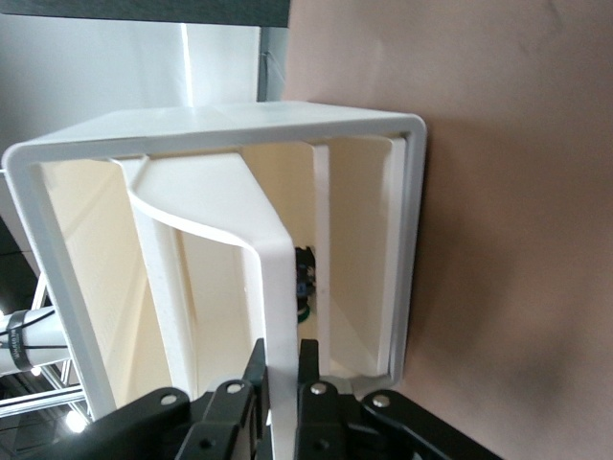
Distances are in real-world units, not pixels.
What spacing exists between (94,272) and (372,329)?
0.266 meters

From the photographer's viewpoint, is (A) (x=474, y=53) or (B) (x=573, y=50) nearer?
(B) (x=573, y=50)

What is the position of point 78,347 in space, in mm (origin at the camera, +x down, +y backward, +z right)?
(81, -263, -165)

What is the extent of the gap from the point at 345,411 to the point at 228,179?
0.426 feet

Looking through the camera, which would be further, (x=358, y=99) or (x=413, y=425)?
(x=358, y=99)

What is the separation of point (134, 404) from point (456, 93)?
0.273 meters

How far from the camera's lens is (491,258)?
0.254 meters

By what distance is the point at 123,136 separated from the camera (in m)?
0.243

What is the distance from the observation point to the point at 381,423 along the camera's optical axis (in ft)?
0.338

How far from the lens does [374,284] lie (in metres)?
0.373

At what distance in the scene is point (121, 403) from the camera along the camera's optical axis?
31.3 centimetres

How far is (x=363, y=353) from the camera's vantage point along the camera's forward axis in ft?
1.383

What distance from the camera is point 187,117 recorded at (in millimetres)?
351

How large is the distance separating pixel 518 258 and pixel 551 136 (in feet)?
0.246

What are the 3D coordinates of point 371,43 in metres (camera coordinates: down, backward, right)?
(-0.196, -0.379, 0.063)

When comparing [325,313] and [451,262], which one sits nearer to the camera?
[451,262]

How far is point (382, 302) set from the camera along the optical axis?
35.9cm

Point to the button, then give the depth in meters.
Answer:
[304, 279], 0.349 meters
